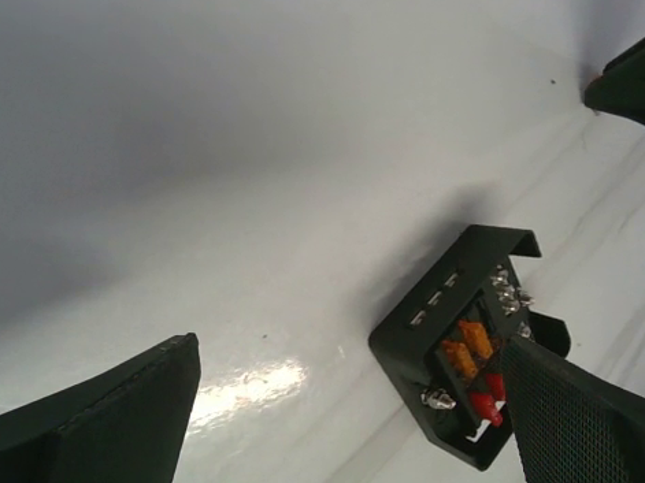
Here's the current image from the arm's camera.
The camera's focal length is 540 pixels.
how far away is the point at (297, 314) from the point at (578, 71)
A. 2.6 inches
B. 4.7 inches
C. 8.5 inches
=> C. 8.5 inches
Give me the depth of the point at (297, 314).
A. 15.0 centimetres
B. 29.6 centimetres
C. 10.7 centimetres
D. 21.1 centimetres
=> D. 21.1 centimetres
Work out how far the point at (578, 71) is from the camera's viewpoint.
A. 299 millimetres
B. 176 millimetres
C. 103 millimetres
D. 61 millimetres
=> A. 299 millimetres
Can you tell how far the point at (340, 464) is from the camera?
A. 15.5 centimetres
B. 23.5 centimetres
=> B. 23.5 centimetres
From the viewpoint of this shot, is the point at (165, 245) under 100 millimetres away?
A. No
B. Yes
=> A. No
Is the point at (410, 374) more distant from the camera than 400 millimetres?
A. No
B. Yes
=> A. No
